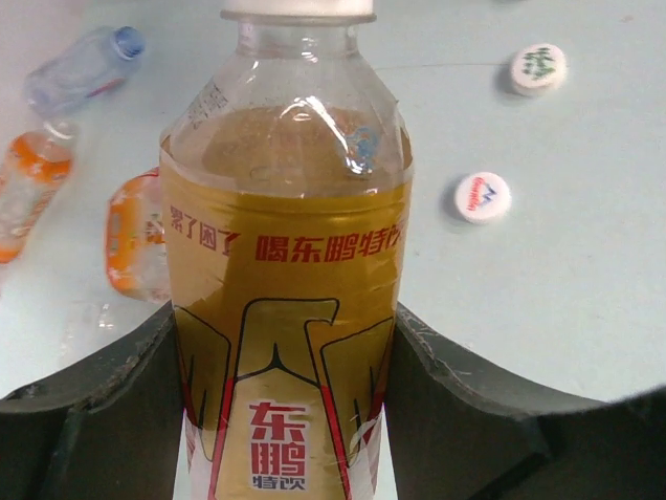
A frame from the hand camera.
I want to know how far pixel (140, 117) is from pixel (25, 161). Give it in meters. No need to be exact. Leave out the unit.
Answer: 0.14
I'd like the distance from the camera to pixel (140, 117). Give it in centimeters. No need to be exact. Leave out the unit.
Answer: 48
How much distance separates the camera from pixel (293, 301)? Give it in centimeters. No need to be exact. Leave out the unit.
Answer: 9
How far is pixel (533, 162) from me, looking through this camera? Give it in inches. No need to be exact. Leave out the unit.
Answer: 11
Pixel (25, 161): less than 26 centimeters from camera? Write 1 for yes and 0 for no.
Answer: 0
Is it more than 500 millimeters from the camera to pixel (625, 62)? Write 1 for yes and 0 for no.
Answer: 0
